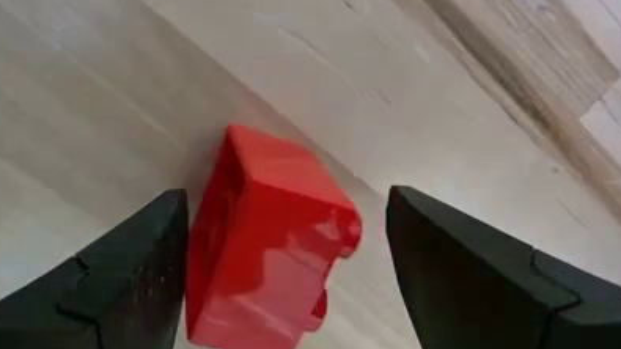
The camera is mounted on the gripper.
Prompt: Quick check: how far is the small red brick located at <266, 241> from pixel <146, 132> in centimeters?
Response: 3.5

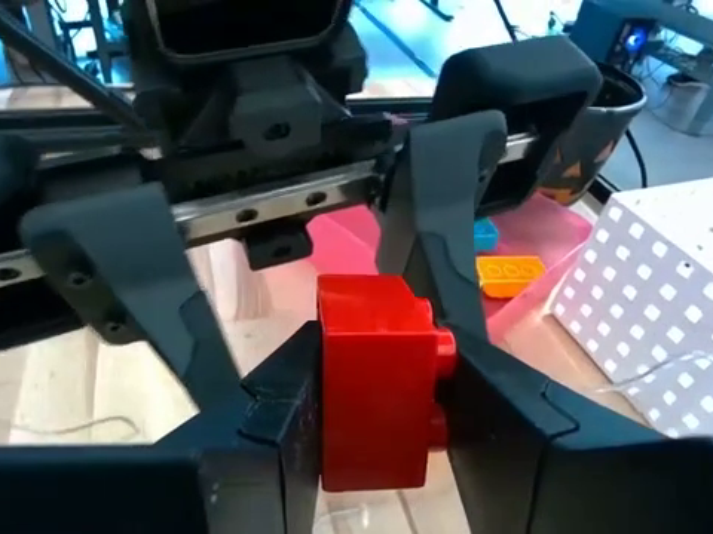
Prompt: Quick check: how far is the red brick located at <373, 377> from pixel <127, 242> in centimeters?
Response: 5.8

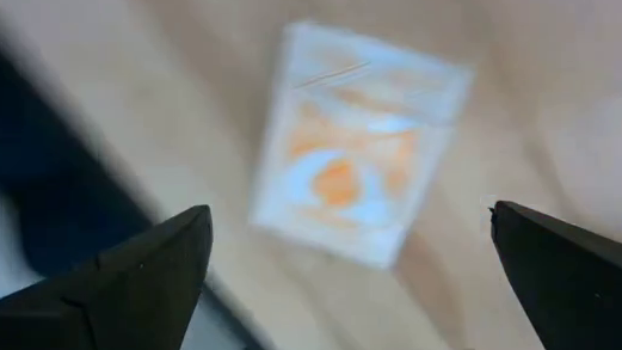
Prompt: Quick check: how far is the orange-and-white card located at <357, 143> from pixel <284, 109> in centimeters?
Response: 3.1

